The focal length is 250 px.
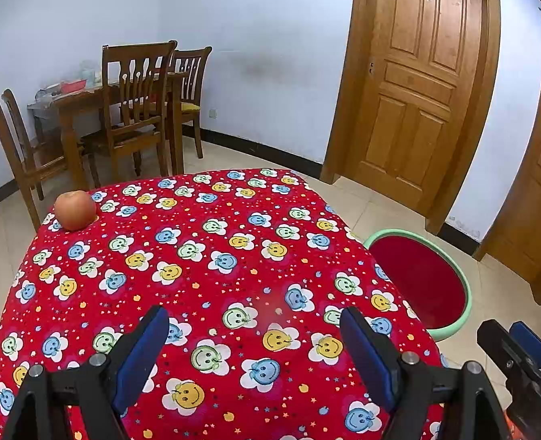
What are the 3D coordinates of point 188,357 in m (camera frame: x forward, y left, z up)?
(0.196, 0.076, -0.127)

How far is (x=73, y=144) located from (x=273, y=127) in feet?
4.659

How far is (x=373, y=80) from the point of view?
1468 mm

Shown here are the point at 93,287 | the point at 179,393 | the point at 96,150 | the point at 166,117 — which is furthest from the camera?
the point at 166,117

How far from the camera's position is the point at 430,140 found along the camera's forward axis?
1.430m

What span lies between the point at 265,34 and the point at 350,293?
6.259 ft

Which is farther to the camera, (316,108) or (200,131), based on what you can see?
(200,131)

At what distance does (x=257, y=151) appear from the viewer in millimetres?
2024

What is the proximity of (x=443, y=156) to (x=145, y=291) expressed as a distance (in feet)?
6.202

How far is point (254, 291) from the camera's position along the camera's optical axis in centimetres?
27.6

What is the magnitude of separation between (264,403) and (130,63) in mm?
1254

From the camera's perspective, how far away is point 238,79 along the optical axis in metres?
1.788

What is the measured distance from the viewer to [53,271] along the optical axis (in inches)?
9.47

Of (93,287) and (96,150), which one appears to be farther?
(96,150)

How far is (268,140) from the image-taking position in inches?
76.16

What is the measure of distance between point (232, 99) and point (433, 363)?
2141 millimetres

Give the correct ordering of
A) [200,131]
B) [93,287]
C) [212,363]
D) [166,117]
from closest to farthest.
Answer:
[212,363]
[93,287]
[166,117]
[200,131]

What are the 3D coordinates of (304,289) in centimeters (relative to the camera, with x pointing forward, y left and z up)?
(28.7, -4.2, -8.3)

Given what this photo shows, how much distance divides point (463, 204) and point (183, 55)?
2.287m

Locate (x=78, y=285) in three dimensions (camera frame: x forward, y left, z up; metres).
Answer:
(0.235, 0.242, -0.078)

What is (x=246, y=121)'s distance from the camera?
1956 millimetres

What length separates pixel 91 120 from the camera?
1709mm

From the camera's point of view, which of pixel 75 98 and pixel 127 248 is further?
pixel 75 98
